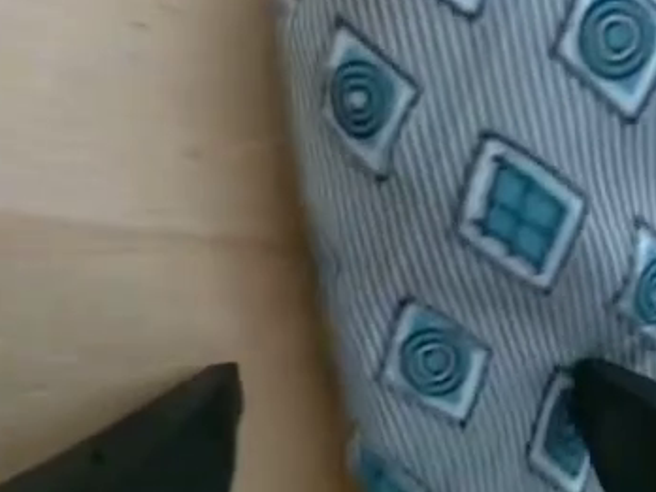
estimated 3D distance, point x=506, y=61 to point x=204, y=330 - 6.5 centimeters
depth to point x=517, y=144 - 9.1 centimeters
point x=555, y=142 → point x=517, y=144 length - 0.6 centimeters
point x=487, y=25 depth from viewpoint - 8.7 centimeters
point x=506, y=61 depth value - 8.8 centimeters
straight-line distance point x=159, y=44 to point x=572, y=470 - 10.1 centimeters
